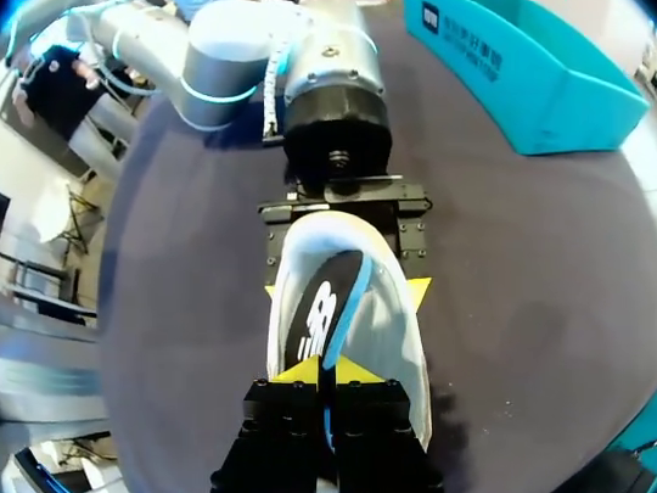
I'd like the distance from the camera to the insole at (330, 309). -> 4.4 inches
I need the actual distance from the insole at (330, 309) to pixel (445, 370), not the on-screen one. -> 5.6 inches
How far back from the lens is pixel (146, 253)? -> 11.4 inches
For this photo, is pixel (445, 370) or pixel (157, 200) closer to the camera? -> Pixel (445, 370)
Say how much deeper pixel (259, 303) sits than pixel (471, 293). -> 1.4 inches
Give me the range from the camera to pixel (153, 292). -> 10.4 inches
